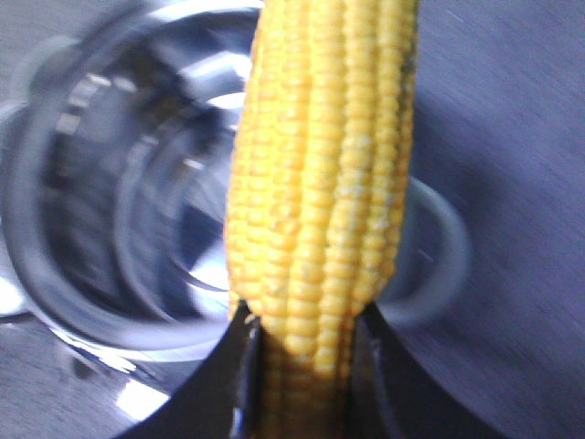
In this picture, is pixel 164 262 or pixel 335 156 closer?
pixel 335 156

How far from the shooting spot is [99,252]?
295 millimetres

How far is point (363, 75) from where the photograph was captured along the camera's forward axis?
0.10 metres

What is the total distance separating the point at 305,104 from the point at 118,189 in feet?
0.83

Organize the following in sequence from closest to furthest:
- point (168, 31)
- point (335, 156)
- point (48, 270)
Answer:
point (335, 156) < point (48, 270) < point (168, 31)

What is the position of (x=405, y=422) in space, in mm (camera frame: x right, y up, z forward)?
(16, -30, 64)

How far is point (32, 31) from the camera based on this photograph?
0.55m

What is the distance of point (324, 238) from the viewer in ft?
0.32

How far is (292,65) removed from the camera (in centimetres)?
9.8

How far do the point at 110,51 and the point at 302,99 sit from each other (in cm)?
25.7

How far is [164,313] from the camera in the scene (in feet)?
0.98

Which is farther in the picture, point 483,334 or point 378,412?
point 483,334

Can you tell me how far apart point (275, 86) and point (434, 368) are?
25.0cm

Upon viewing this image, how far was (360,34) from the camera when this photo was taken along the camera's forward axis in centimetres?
9.8

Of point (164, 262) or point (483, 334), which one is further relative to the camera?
point (164, 262)

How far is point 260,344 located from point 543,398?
0.25 meters

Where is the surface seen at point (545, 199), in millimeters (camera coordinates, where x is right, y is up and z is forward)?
(182, 7, 329)

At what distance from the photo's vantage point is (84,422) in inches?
12.71

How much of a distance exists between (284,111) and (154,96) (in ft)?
0.82

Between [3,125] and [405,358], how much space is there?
0.952 ft

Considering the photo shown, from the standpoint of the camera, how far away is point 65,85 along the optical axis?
293mm

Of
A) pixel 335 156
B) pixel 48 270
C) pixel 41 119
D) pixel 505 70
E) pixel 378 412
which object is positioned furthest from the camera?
pixel 505 70

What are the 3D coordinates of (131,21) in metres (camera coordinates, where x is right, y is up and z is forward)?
(-0.111, 0.127, 0.304)
